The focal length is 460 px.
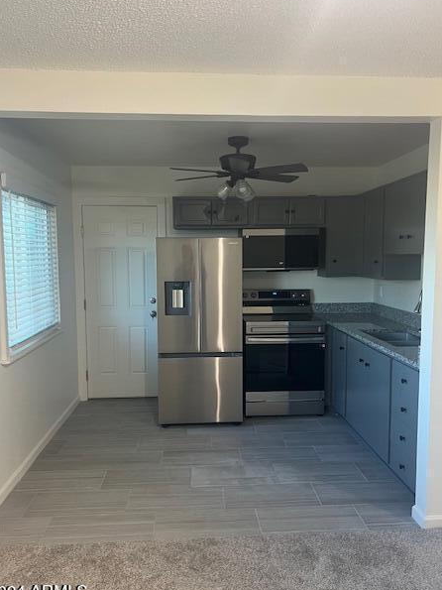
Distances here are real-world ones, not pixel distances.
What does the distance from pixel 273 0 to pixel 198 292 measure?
2603mm

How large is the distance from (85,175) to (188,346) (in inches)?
81.7

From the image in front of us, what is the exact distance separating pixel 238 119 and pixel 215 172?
3.94ft

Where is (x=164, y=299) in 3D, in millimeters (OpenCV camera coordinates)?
(-494, 44, 3969)

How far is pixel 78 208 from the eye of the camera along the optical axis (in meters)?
4.66

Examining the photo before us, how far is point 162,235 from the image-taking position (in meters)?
4.74

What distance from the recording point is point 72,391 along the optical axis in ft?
14.9

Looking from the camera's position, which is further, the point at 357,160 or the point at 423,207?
the point at 357,160

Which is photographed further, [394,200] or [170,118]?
[394,200]

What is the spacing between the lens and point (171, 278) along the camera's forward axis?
3.95 meters

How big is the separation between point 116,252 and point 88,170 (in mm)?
862

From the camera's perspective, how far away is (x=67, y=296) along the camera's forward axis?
441cm

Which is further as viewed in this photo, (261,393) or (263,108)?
(261,393)

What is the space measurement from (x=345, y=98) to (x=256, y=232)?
2219 mm

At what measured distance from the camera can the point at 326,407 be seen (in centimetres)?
448

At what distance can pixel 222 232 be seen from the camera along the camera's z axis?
477cm

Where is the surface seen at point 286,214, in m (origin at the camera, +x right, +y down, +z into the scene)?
(0.64, -0.78, 4.47)

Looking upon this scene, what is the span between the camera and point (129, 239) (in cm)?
473

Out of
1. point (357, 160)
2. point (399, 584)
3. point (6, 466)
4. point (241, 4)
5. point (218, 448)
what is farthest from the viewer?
point (357, 160)

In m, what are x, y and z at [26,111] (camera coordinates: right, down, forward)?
(-0.93, -0.88, 2.20)

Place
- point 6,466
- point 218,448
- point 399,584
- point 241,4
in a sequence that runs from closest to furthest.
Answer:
point 241,4, point 399,584, point 6,466, point 218,448

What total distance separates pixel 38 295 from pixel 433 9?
10.2 feet

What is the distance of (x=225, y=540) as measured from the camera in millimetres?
2401
